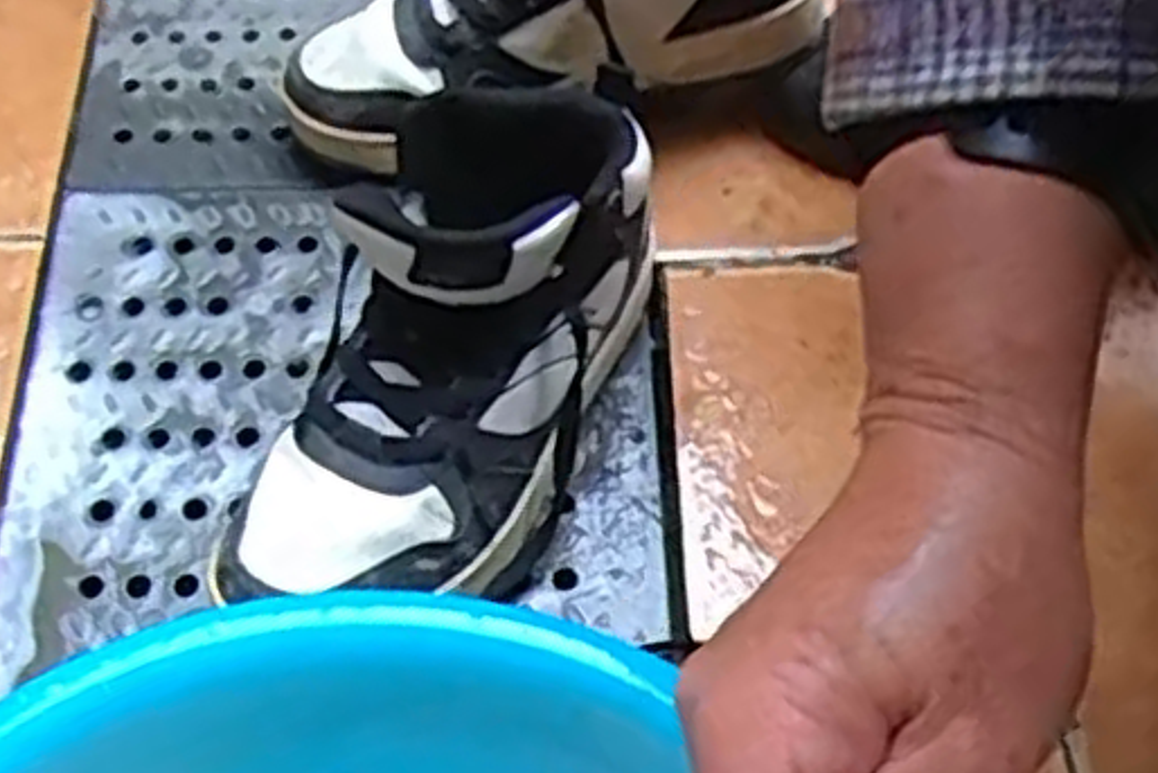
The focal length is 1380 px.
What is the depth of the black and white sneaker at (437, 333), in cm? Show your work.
Edges: (544, 87), (377, 589)
Actual span parallel to the image plane ~ 20.5 cm
Apparent span = sqrt((544 - 377)**2 + (589 - 87)**2) = 529 px
Distance from the camera = focal length * actual span / apparent span = 1380 * 20.5 / 529 = 53.5 cm
